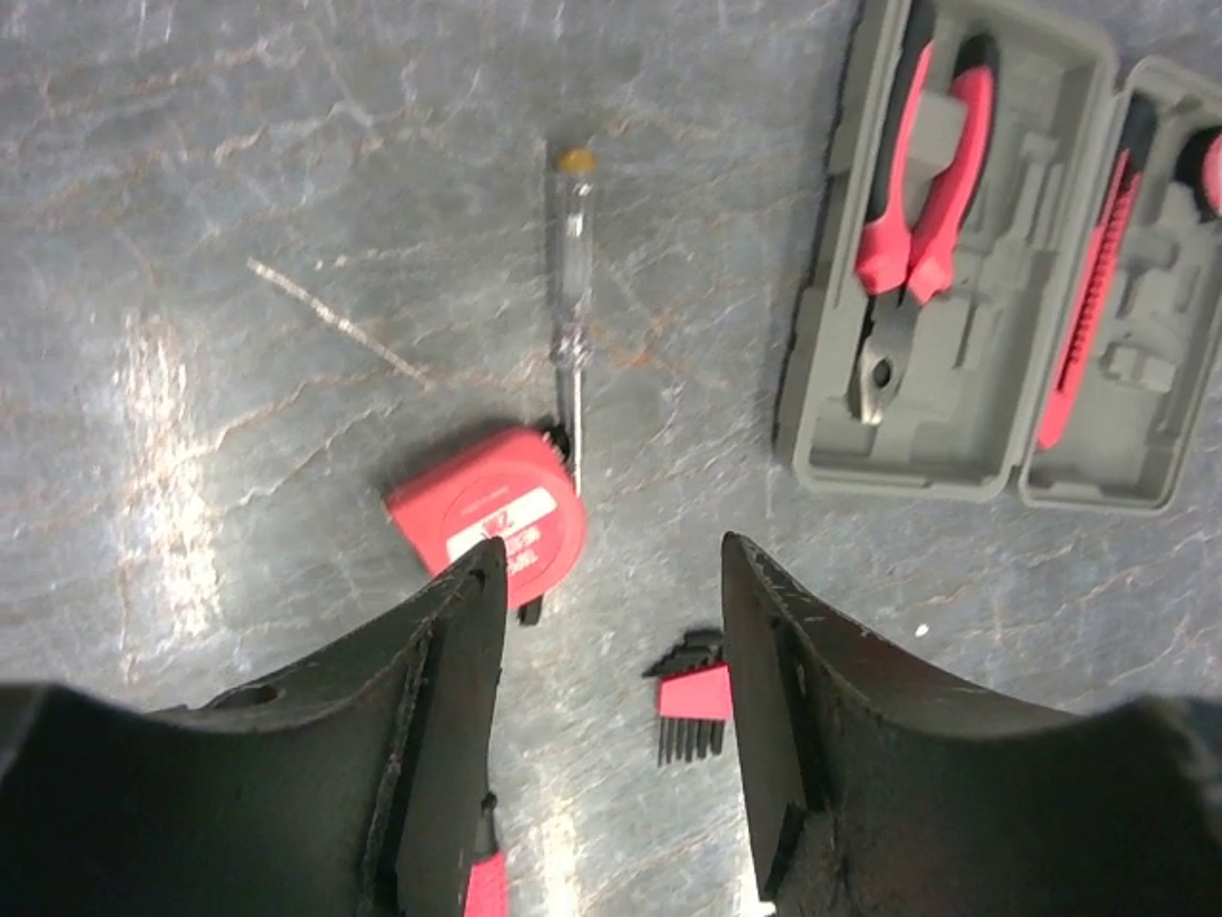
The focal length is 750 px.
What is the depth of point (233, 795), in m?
0.050
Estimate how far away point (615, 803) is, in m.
0.334
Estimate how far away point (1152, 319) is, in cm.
37.5
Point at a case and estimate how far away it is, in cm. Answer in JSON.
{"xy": [951, 438], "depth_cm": 34.6}
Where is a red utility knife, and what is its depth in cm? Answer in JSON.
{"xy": [1138, 128], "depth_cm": 32.8}
